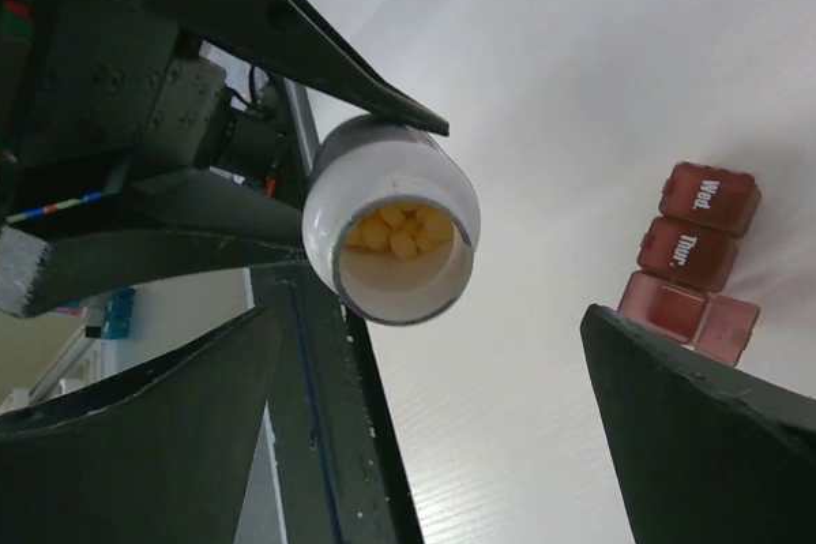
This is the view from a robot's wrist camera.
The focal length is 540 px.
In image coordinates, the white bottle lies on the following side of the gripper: left.
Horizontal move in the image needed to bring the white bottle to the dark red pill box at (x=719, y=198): right.
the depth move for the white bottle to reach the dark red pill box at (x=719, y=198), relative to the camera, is farther
